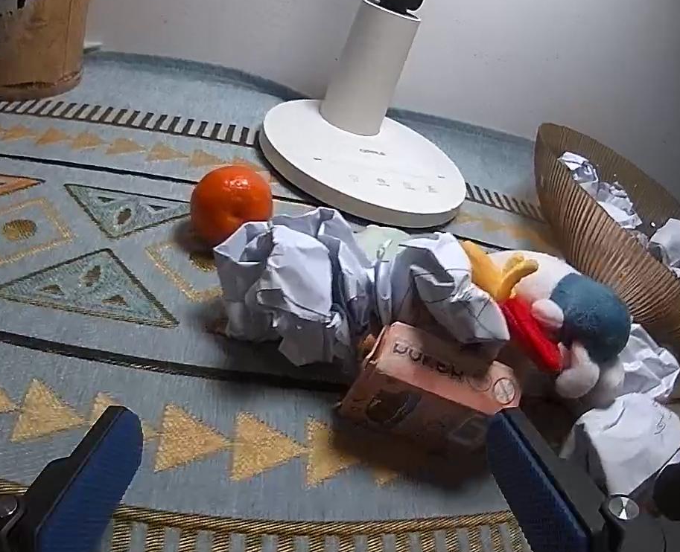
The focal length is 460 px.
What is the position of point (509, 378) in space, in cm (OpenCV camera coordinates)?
(6.1, 3.6, 15.4)

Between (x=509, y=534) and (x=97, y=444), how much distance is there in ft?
0.513

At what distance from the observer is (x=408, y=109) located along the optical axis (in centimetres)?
41.6

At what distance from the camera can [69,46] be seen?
271 mm

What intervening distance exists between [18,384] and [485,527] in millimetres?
187

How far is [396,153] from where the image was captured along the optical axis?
1.103 ft

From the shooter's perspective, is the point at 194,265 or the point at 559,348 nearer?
the point at 559,348

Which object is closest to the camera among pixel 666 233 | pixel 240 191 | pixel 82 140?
pixel 240 191

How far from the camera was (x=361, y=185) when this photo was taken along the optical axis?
282 mm

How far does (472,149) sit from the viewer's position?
1.420 ft

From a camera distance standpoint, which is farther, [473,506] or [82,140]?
[82,140]

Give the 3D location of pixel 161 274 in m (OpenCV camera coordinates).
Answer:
(-0.081, -0.001, 0.197)

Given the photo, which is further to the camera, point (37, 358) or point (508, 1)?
point (508, 1)

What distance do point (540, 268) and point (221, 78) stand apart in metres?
0.323

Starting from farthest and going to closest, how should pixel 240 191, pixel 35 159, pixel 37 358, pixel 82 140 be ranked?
1. pixel 82 140
2. pixel 35 159
3. pixel 240 191
4. pixel 37 358

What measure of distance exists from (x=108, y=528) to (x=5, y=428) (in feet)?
0.168

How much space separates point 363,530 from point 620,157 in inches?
18.04

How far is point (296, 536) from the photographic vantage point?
0.436 feet

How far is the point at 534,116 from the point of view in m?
0.427

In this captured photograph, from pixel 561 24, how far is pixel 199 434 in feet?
1.491

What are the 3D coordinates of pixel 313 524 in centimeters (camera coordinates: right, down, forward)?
(-0.8, 8.4, 13.8)

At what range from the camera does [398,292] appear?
0.532ft

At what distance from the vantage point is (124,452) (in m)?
0.096
